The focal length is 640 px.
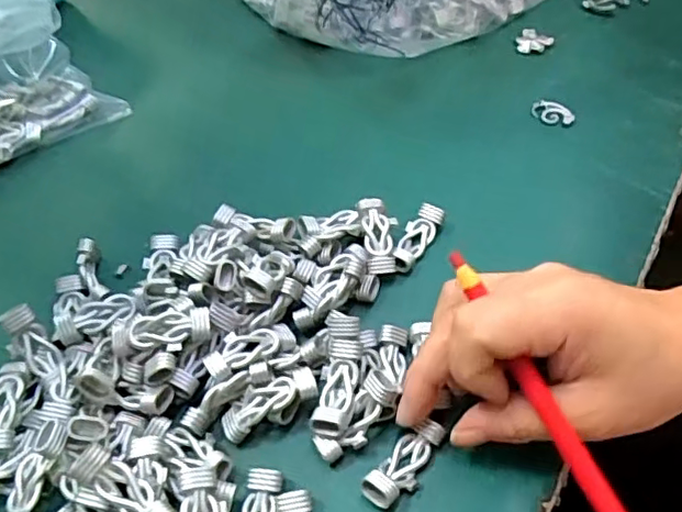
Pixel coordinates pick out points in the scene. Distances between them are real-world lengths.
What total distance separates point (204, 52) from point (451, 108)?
20.2 cm

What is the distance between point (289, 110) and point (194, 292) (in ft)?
0.596

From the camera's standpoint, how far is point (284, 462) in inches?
11.25

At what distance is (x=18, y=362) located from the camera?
0.312 metres

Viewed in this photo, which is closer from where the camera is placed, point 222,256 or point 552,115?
point 222,256

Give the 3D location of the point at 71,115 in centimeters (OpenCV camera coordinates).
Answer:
(-18.3, -9.5, 44.4)

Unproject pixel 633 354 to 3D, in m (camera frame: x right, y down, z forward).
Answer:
(0.110, 0.037, 0.236)

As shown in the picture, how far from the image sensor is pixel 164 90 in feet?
1.544

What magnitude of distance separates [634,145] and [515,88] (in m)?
0.088

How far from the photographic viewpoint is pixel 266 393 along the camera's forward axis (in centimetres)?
29.0

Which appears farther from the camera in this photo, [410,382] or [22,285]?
[22,285]

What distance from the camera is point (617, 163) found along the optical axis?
384 mm

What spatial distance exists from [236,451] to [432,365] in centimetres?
9.8

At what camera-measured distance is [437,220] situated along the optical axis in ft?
1.167

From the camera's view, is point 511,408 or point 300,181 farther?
point 300,181

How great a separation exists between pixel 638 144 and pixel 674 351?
0.197 meters

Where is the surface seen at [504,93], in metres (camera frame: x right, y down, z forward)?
(0.112, -0.110, 0.430)

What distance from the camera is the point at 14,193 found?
411 mm

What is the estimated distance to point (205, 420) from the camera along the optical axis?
0.289 metres

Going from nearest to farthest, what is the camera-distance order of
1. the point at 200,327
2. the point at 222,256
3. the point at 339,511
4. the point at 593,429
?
the point at 593,429, the point at 339,511, the point at 200,327, the point at 222,256

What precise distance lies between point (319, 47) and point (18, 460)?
33.6 cm

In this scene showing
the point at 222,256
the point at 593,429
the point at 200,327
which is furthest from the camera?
the point at 222,256

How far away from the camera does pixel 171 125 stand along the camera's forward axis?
0.449 metres
